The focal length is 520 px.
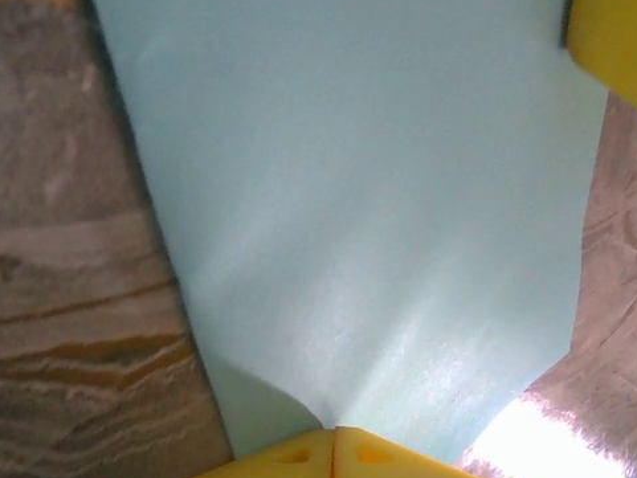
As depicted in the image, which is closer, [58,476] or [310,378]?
[58,476]

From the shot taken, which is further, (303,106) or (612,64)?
(612,64)

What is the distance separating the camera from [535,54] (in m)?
0.088

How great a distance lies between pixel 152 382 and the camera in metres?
0.063

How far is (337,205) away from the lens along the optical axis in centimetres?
7.2

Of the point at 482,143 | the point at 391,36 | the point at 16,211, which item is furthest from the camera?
the point at 482,143

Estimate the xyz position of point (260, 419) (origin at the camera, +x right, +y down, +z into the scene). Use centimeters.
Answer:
(-0.9, 2.7, 7.8)

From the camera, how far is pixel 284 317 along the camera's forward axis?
0.073 meters

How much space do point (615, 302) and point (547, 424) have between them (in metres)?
0.044

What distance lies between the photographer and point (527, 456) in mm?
163

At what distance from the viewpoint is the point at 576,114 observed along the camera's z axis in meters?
0.104

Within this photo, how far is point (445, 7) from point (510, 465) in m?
0.139

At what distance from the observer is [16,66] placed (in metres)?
0.044

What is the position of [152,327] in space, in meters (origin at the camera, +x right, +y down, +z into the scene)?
(-0.019, 0.010, 0.060)

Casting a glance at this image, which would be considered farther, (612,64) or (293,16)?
(612,64)

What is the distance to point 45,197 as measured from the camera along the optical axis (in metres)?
0.048

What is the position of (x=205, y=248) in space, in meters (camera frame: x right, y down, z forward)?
(-0.013, 0.001, 0.061)

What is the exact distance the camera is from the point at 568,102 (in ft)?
0.330

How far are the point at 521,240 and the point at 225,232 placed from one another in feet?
0.231

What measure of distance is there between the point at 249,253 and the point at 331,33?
28 mm

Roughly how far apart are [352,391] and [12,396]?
0.054 metres

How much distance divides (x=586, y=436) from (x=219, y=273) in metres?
0.193

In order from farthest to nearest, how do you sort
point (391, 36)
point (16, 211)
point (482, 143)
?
point (482, 143) > point (391, 36) > point (16, 211)
